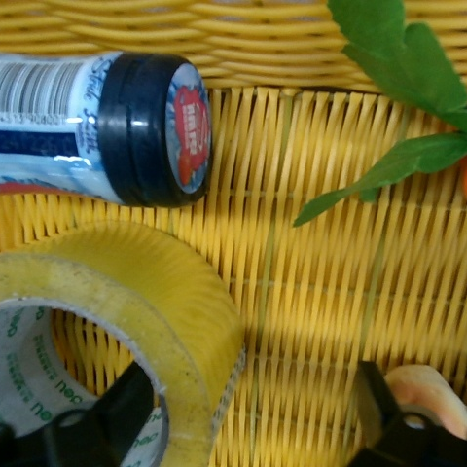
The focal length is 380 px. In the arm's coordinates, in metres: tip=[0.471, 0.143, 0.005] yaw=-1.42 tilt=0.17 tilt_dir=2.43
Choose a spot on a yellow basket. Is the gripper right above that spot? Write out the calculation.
Yellow basket: at (420, 276)
Spot straight below the gripper: (260, 366)
Offset right in the picture ~ 0.066 m
Offset up in the picture ~ 0.045 m
Picture right, in the arm's axes = (cos(yaw), sin(yaw)) = (cos(-1.42), sin(-1.42)) = (0.150, -0.989)
Picture up, in the arm's axes = (-sin(yaw), cos(yaw)) = (0.989, 0.150)
Move = offset right * picture right + offset up * picture up = 0.066 * (0.150, -0.989) + 0.045 * (0.989, 0.150) = (0.054, -0.059) m
Target = tip + move = (0.471, 0.143) + (0.054, -0.059) = (0.525, 0.084) m
Distance to move = sqrt(0.054**2 + (-0.059)**2) = 0.080 m
Lined up (within 0.02 m)? 0.080 >= 0.02, so no
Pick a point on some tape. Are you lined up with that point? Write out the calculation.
Tape: at (128, 277)
Spot straight below the gripper: (260, 366)
Offset right in the picture ~ -0.033 m
Offset up in the picture ~ 0.056 m
Picture right, in the arm's axes = (cos(yaw), sin(yaw)) = (cos(-1.42), sin(-1.42)) = (0.150, -0.989)
Picture up, in the arm's axes = (-sin(yaw), cos(yaw)) = (0.989, 0.150)
Move = offset right * picture right + offset up * picture up = -0.033 * (0.150, -0.989) + 0.056 * (0.989, 0.150) = (0.050, 0.041) m
Target = tip + move = (0.471, 0.143) + (0.050, 0.041) = (0.521, 0.184) m
Distance to move = sqrt(0.050**2 + 0.041**2) = 0.065 m
Lined up (within 0.02 m)? 0.065 >= 0.02, so no
